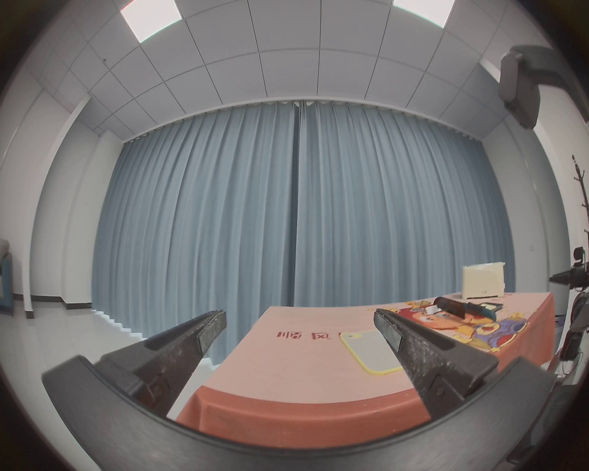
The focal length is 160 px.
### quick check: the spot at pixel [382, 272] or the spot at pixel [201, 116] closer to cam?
the spot at pixel [382, 272]

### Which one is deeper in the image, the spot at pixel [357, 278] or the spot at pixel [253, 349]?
the spot at pixel [357, 278]

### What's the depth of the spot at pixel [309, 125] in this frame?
~59.6 inches

